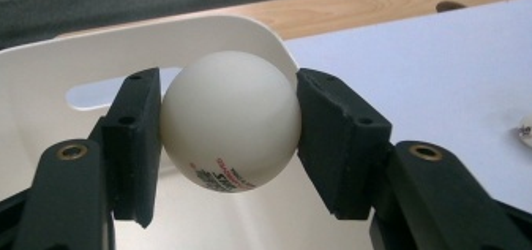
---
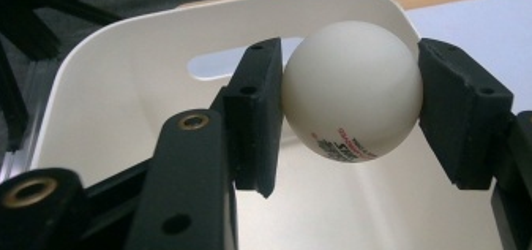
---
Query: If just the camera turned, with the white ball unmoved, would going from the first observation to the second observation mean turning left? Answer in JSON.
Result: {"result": "yes"}
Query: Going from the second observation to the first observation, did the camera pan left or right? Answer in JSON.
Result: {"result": "right"}
